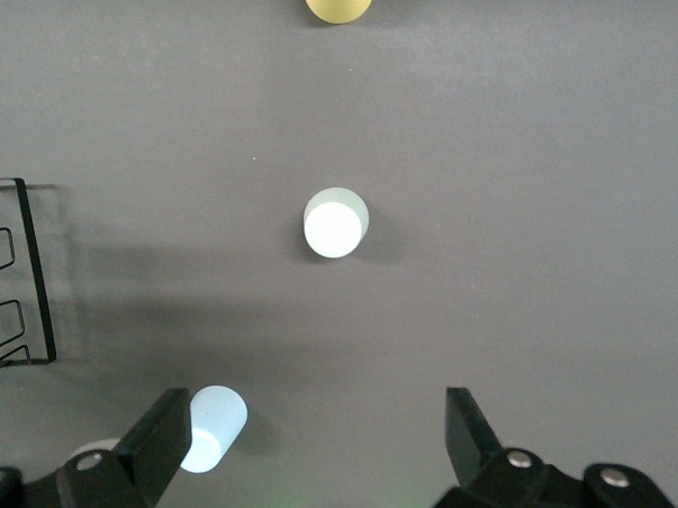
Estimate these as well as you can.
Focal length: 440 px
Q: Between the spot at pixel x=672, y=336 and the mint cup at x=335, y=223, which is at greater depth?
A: the spot at pixel x=672, y=336
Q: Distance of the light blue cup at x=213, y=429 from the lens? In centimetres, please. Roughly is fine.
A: 49 centimetres
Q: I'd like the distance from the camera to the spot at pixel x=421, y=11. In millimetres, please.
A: 463 millimetres
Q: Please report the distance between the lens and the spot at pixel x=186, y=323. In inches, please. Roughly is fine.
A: 21 inches
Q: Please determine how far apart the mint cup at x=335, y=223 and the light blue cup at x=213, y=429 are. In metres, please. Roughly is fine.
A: 0.28 metres
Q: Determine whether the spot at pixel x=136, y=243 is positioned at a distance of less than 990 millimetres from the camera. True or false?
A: true
